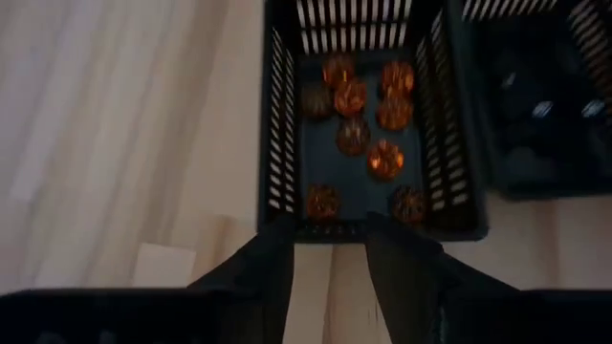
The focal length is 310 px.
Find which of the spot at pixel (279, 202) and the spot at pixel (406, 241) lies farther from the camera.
the spot at pixel (279, 202)
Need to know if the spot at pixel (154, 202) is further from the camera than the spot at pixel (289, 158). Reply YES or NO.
YES
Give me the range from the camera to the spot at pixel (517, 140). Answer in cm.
20.0 cm
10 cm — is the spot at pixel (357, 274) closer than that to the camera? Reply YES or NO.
NO
